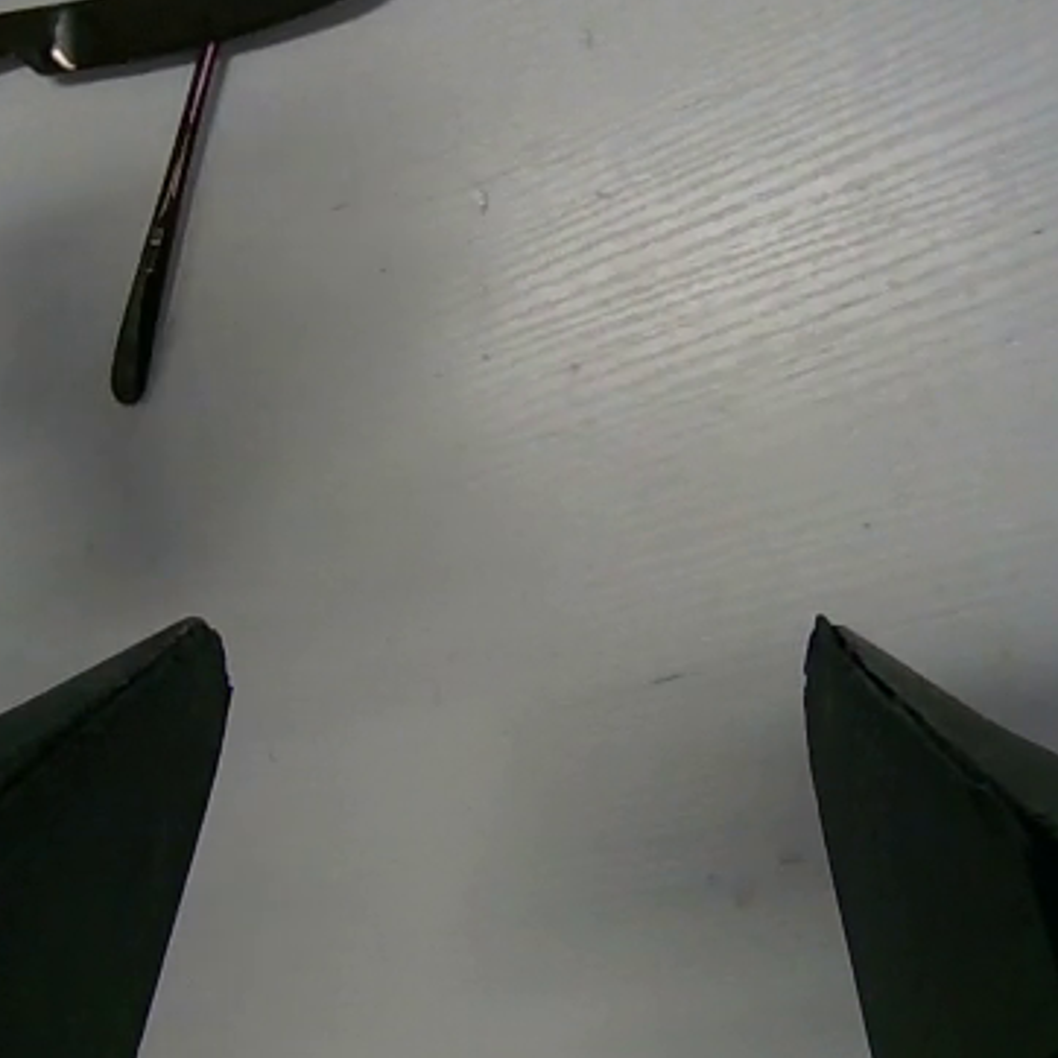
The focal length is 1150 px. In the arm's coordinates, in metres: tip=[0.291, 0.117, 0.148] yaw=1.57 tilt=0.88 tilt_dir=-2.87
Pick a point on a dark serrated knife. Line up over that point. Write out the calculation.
Dark serrated knife: pixel (162, 18)
Going straight down, the gripper lands at: (712, 569)
Offset right in the image ~ -0.149 m
Offset up in the image ~ 0.145 m
Image right, in the arm's axes = (cos(yaw), sin(yaw)) = (cos(1.57), sin(1.57)) = (0.001, 1.000)
Image up, in the arm's axes = (-sin(yaw), cos(yaw)) = (-1.000, 0.001)
Move = offset right * image right + offset up * image up = -0.149 * (0.001, 1.000) + 0.145 * (-1.000, 0.001) = (-0.145, -0.149) m
Goal = tip + move = (0.291, 0.117) + (-0.145, -0.149) = (0.146, -0.032) m
Length of the move = sqrt((-0.145)**2 + (-0.149)**2) = 0.208 m
Already lined up (within 0.02 m)? 0.208 >= 0.02, so no
